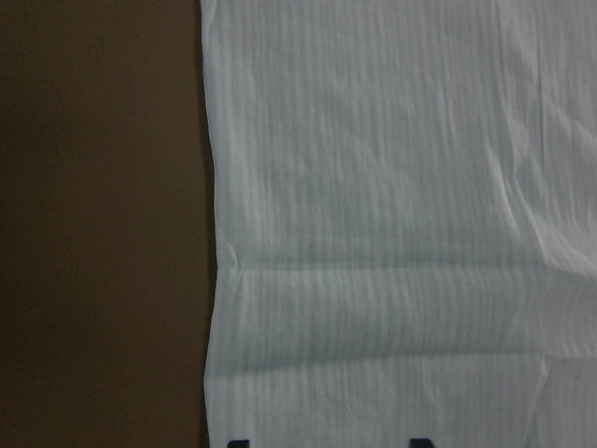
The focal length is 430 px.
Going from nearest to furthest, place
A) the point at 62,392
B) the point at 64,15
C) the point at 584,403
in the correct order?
the point at 62,392 → the point at 64,15 → the point at 584,403

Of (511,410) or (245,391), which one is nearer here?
(245,391)

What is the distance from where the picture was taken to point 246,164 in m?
0.197

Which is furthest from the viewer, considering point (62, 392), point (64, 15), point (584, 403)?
point (584, 403)

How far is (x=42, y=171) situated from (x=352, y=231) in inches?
5.36

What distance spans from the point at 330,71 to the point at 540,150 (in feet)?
0.391

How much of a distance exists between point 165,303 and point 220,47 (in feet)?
0.391

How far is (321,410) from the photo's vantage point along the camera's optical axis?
7.40 inches

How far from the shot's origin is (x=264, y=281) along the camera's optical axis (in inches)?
7.54

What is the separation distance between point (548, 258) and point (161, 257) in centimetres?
18.9

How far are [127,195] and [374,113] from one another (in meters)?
0.122

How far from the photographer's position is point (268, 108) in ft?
0.666

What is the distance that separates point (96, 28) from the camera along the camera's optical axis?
7.67 inches

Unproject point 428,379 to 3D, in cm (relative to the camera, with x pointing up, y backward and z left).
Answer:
(-7.0, -20.0, -6.0)

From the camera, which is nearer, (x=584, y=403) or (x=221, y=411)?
(x=221, y=411)

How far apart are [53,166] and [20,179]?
14mm

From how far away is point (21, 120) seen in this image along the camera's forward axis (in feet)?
0.599

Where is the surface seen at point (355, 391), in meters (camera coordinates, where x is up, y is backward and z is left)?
(-0.073, -0.192, -0.025)

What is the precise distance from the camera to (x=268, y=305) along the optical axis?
7.48 inches

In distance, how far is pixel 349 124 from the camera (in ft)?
0.689

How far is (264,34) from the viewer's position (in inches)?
8.15

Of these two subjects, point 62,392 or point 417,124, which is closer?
point 62,392

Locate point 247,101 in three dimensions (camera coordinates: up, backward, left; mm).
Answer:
(58, -201, 24)
